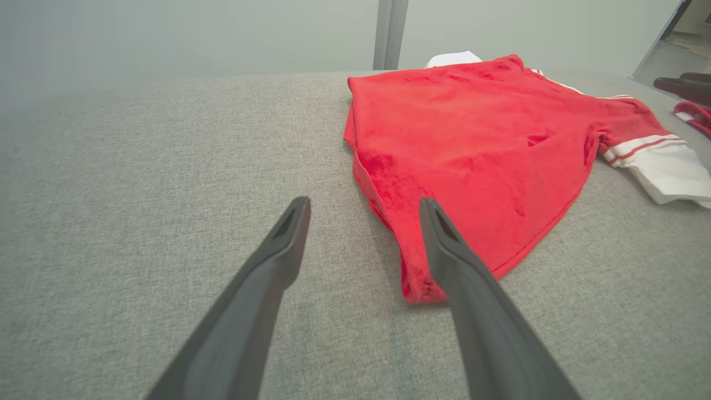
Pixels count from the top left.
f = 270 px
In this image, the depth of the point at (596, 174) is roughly twenty-four centimetres.
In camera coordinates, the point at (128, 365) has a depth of twelve centimetres.
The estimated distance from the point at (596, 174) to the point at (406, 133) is eighteen centimetres.
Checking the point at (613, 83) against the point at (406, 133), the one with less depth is the point at (406, 133).
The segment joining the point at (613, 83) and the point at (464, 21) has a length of thirty-nine centimetres.
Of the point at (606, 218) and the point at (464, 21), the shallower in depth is the point at (606, 218).
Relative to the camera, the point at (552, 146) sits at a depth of twenty-three centimetres.
